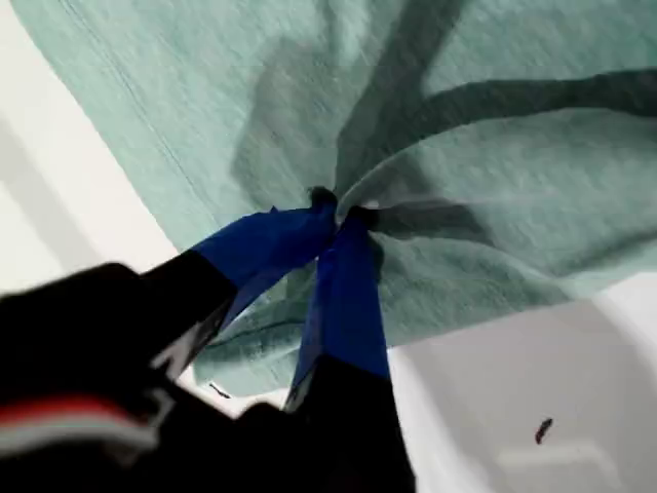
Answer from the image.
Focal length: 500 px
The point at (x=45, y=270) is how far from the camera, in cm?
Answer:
Roughly 25.8 cm from the viewpoint.
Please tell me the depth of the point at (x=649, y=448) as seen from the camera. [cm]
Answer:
Around 14.5 cm.
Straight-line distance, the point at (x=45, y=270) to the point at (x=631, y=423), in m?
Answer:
Around 0.259 m.
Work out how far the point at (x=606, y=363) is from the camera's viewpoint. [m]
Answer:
About 0.140 m from the camera.
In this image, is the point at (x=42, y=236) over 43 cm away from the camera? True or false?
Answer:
False.
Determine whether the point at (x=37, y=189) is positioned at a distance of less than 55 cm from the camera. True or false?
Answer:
True.
